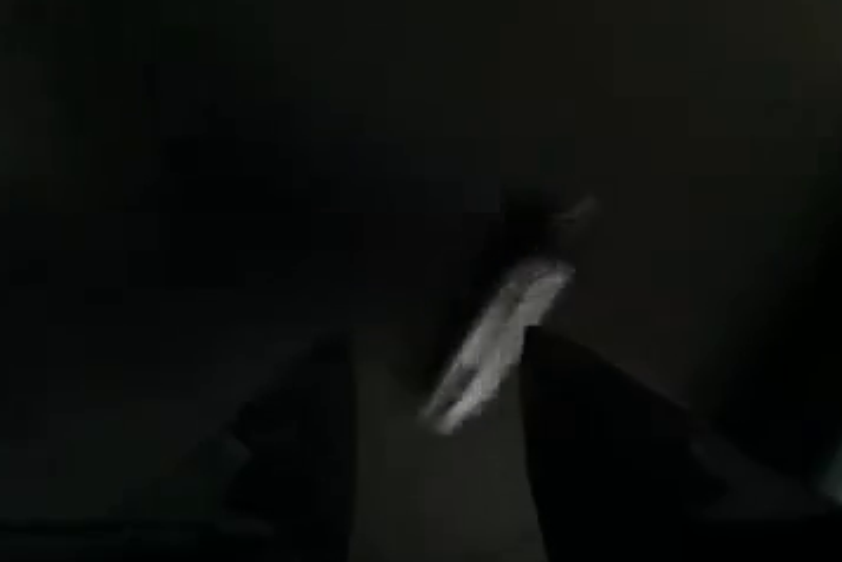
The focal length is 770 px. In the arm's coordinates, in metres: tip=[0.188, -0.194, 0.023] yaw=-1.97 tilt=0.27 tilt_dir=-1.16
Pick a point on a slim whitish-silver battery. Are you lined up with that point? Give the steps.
Slim whitish-silver battery: at (494, 338)
Spot straight below the gripper: (382, 302)
Error right in the image ≈ 0.021 m
Error up in the image ≈ -0.008 m
Image right, in the arm's axes = (cos(yaw), sin(yaw)) = (cos(-1.97), sin(-1.97)) = (-0.389, -0.921)
Image up, in the arm's axes = (-sin(yaw), cos(yaw)) = (0.921, -0.389)
Move = error right × image right + error up × image up = 0.021 × (-0.389, -0.921) + (-0.008) × (0.921, -0.389) = (-0.016, -0.016) m
Goal = tip + move = (0.188, -0.194) + (-0.016, -0.016) = (0.172, -0.210) m
Distance to move = √((-0.016)² + (-0.016)²) = 0.023 m
Lined up (within 0.02 m)? 0.023 ≥ 0.02, so no
